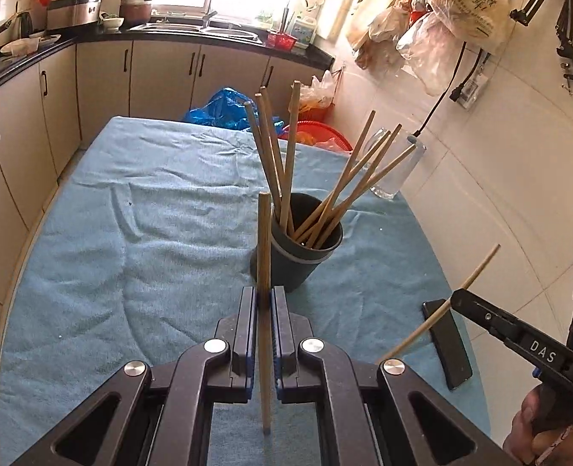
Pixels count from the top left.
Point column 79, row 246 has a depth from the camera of 24.9cm.
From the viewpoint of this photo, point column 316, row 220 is 29.6cm away.
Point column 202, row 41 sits 100.2cm from the camera.
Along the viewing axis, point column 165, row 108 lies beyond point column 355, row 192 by 96.3cm.
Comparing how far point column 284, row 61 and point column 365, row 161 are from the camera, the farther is point column 284, row 61.
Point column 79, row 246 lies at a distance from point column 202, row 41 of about 124.3cm.
